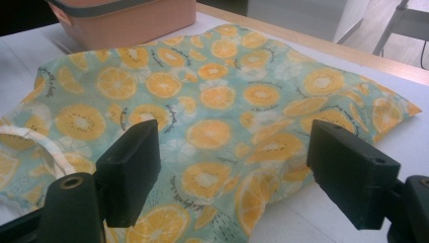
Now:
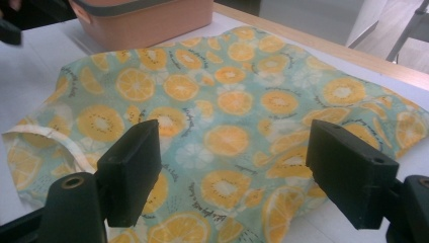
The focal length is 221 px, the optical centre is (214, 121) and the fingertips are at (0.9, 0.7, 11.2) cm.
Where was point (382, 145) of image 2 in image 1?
[359, 129]
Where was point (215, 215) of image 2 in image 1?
[194, 205]
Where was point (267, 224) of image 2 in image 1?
[240, 206]
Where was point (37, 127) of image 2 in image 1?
[14, 127]
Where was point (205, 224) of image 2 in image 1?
[185, 214]
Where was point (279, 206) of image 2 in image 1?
[253, 188]
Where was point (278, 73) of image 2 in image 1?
[261, 67]
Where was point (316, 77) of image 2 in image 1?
[296, 69]
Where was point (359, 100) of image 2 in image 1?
[338, 89]
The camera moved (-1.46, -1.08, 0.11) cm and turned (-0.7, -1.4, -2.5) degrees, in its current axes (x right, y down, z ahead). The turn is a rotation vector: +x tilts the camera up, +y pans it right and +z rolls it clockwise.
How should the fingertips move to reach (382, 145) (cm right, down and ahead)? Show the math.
Same point in image 1: (359, 129)
Lens distortion: small
With the camera's turn undone = (359, 129) rotated by (0.7, 1.4, 2.5) degrees = (366, 133)
Disparity in x = 366 - 382 = -16 px
Pixels from centre = 366 - 214 = 152 px
Depth = (focal length × move right - pixels from centre × move ahead) / disparity = (221 × (-1.46) - 152 × 0.11) / (-16) = (-322.66 - 16.72) / (-16) = -339.38 / (-16) = 21.2 cm
Right of the camera ≈ 16.4 cm
Down from the camera ≈ 2.3 cm
Offset = (right, down, depth) - fingertips = (16.4, 2.3, 21.2) - (0.9, 0.7, 11.2) = (15.5, 1.6, 10.0) cm
Would closing now pinch that exact spot? no
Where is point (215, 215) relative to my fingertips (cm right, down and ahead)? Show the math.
Same point in image 1: (194, 205)
Lens distortion: small
With the camera's turn undone = (194, 205) rotated by (0.7, 1.4, 2.5) degrees = (196, 201)
Disparity in x = 196 - 215 = -19 px
Pixels from centre = 196 - 214 = -18 px
Depth = (focal length × move right - pixels from centre × move ahead) / disparity = (221 × (-1.46) - (-18) × 0.11) / (-19) = (-322.66 - (-1.98)) / (-19) = -320.68 / (-19) = 16.9 cm
Right of the camera = (x - centre x) × depth / focal length = (215 - 214) × 16.9 / 221 = 0.1 cm
Down from the camera = (y - centre y) × depth / focal length = (215 - 121) × 16.9 / 221 = 7.2 cm
Offset = (right, down, depth) - fingertips = (0.1, 7.2, 16.9) - (0.9, 0.7, 11.2) = (-0.8, 6.5, 5.7) cm
Would closing now pinch that exact spot? no
